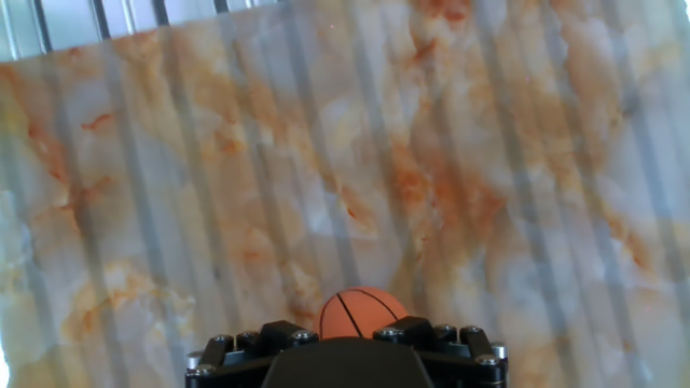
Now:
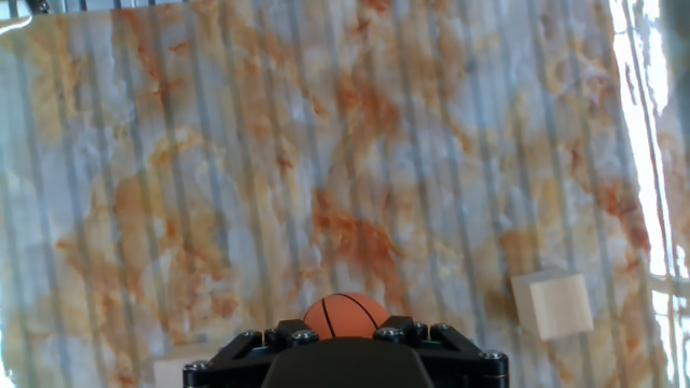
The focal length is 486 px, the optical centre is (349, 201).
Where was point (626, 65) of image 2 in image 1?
out of view
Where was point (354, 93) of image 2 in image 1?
[418, 175]
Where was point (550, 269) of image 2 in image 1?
out of view
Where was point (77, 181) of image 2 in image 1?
out of view
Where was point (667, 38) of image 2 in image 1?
out of view
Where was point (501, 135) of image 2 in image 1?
out of view
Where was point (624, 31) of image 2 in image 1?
out of view
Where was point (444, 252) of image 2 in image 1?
out of view
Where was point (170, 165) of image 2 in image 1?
[102, 333]
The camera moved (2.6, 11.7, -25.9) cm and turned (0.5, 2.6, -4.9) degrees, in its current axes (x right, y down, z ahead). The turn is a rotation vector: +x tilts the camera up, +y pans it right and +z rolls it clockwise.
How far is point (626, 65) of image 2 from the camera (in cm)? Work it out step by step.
Same point in image 1: out of view, so can't triangulate
Depth by eye ≈ 58.0 cm
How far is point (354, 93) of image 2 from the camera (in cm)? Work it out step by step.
Same point in image 1: (418, 175)
Lens distortion: small
With the camera's turn undone = (418, 175) rotated by (-0.5, -2.6, 4.9) degrees = (397, 184)
Disparity in y = 184 - 93 = 91 px
Pixels from centre = 184 - 201 = -17 px
Depth = (focal length * move down - pixels from centre * move ahead) / disparity = (486 * 11.7 - (-17) * (-25.9)) / 91 = (5686.2 - 440.3) / 91 = 5245.9 / 91 = 57.6 cm
